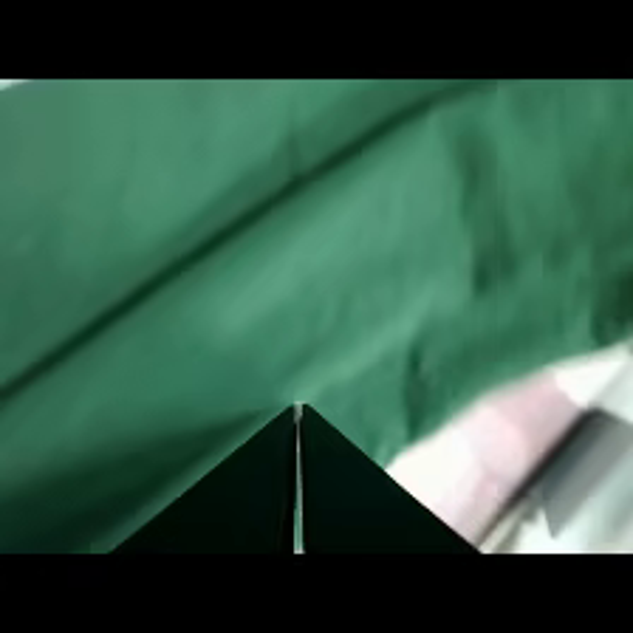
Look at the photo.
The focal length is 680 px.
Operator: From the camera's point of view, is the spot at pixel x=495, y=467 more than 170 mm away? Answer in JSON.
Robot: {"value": true}
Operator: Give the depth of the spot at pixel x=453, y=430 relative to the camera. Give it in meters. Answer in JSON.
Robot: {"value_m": 0.337}
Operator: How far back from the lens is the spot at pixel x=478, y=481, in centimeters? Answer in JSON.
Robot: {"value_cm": 36.0}
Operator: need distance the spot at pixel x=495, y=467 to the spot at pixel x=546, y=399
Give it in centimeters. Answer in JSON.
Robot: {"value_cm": 4.9}
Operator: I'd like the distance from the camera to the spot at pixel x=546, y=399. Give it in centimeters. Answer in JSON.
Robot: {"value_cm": 37.8}
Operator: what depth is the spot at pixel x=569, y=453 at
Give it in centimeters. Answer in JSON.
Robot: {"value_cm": 40.9}
